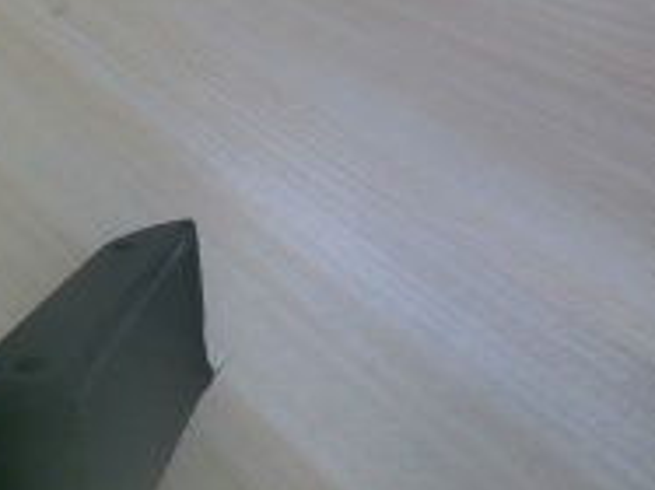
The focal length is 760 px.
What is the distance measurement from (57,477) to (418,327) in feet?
0.286

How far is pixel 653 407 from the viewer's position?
0.413 feet

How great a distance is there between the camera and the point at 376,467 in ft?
0.450

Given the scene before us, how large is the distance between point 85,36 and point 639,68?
0.148 meters

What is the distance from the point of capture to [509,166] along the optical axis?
157 millimetres

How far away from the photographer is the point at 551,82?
0.163m

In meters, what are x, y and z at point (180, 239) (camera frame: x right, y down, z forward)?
(-0.018, -0.001, 0.098)

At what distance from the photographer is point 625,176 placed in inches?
5.79

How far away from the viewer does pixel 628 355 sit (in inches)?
5.17

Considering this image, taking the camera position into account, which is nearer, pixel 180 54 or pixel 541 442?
pixel 541 442

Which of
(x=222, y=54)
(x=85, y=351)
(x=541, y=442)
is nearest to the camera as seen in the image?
(x=85, y=351)

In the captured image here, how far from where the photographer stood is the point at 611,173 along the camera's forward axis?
0.487 ft

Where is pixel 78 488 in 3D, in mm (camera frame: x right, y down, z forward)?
(-22, 21, 71)

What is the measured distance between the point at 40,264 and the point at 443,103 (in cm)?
9.9

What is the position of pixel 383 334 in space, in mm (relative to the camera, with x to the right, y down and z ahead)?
(11, 17, 148)

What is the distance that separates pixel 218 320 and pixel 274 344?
0.014 meters

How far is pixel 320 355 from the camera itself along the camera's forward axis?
151 millimetres

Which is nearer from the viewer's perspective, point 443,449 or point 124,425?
point 124,425

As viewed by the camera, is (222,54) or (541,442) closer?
(541,442)

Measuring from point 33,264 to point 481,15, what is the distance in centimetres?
12.0

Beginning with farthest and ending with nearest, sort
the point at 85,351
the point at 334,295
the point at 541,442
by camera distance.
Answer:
1. the point at 334,295
2. the point at 541,442
3. the point at 85,351

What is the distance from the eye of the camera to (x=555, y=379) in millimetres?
134

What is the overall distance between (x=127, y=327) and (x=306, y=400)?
0.238ft
